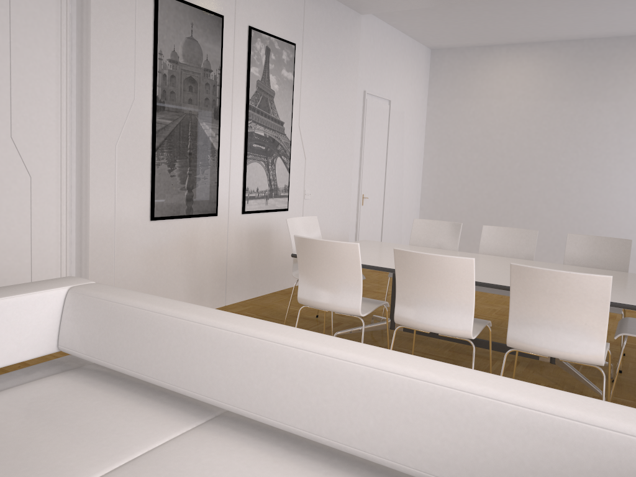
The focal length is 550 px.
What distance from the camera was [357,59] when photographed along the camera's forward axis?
23.1ft

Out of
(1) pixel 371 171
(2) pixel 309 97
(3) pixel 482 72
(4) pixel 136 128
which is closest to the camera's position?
(4) pixel 136 128

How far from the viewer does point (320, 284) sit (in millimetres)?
3550

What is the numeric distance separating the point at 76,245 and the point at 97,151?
702 millimetres

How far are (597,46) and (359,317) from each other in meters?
6.97

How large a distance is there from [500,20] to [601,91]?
2027mm

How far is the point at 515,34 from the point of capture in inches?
326

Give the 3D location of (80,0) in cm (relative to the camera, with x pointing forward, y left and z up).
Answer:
(382, 165, 157)

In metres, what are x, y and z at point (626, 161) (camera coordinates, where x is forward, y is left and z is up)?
(8.15, -4.57, 0.96)

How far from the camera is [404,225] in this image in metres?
9.36

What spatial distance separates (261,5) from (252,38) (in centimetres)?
37

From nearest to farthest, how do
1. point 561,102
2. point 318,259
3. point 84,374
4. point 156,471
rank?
point 156,471 → point 84,374 → point 318,259 → point 561,102

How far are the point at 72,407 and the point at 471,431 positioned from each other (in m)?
1.31

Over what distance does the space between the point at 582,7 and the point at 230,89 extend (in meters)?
4.67

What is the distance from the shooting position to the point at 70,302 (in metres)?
2.15

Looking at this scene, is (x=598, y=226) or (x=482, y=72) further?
(x=482, y=72)

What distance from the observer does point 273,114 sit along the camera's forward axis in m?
5.61

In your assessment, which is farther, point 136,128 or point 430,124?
point 430,124

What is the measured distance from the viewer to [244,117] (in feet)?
17.2

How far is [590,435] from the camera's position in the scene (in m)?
1.20

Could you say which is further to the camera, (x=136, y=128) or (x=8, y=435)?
(x=136, y=128)

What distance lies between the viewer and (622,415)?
48.4 inches

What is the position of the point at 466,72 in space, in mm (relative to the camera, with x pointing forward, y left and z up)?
(9291, -2499, 2609)
